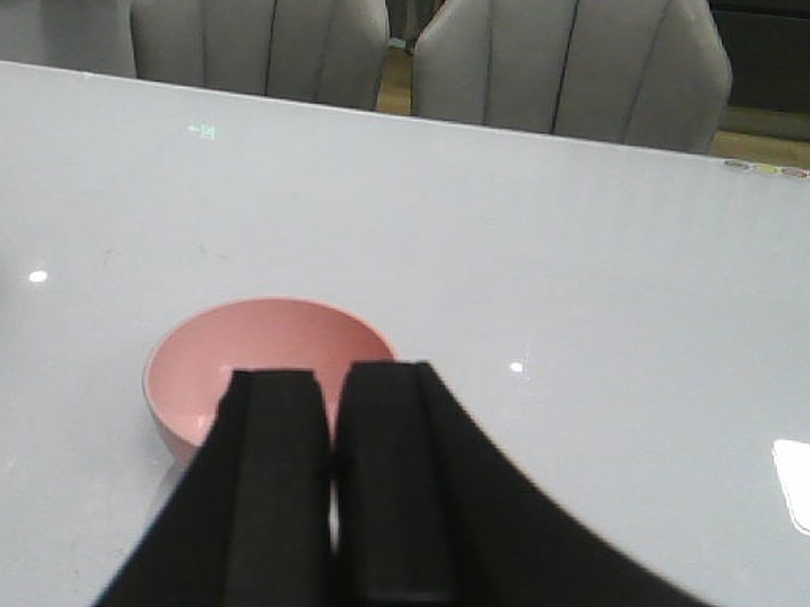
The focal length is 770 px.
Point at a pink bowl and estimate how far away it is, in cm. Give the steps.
Pixel: (263, 332)
Edges: (147, 395), (387, 343)
Apparent size = sqrt((387 - 147)^2 + (395 - 343)^2) = 246 px
True size ≈ 13.2 cm
Distance from the camera = focal length * true size / apparent size = 770 * 13.2 / 246 = 41.3 cm
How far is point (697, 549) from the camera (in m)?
0.388
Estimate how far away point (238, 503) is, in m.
0.081
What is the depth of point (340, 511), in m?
0.086
